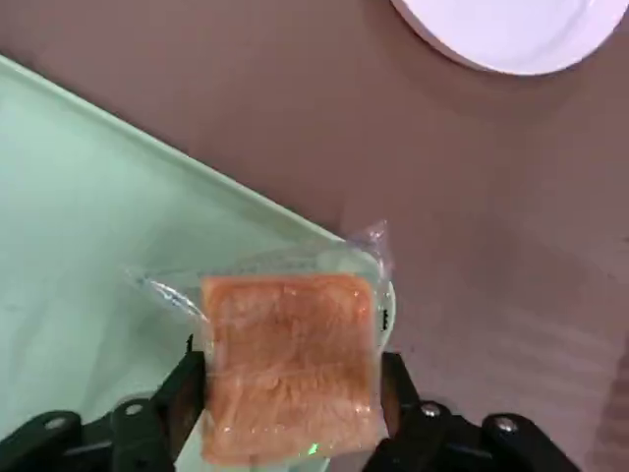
How far the fingers are from the green tray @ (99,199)?
[1] 117 millimetres
[2] 71 millimetres
=> 1
